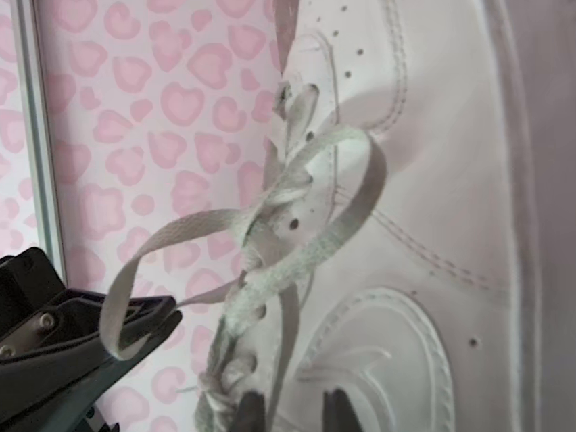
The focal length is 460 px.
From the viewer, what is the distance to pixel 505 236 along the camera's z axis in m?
0.110

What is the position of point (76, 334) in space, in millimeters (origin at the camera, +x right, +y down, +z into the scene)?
(-94, 47, 209)

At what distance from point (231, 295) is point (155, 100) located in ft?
2.196

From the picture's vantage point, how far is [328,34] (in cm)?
13.6

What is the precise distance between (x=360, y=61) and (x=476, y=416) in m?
0.089

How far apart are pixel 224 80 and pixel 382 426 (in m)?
0.706

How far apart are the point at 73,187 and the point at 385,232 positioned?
0.741 m

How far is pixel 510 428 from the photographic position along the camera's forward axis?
4.41 inches

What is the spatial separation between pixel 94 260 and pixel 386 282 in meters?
0.743

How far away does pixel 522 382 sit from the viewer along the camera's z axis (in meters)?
0.111

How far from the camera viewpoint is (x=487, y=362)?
4.41 inches

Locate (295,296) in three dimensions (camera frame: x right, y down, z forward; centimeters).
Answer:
(0.2, 2.0, 13.2)

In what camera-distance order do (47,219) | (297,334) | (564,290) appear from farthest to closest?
(47,219) > (297,334) > (564,290)

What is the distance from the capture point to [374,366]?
0.119 m

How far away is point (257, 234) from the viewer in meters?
0.148

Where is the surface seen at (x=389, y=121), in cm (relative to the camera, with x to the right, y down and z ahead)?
(2.8, -2.5, 12.2)

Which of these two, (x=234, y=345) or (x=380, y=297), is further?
(x=234, y=345)

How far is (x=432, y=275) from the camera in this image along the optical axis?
0.117 m

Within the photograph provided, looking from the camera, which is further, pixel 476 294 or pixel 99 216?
pixel 99 216

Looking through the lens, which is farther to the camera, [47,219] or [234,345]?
[47,219]

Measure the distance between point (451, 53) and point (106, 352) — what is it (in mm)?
150

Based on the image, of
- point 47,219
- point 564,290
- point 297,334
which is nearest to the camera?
point 564,290

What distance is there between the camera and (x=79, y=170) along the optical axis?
75.2 cm
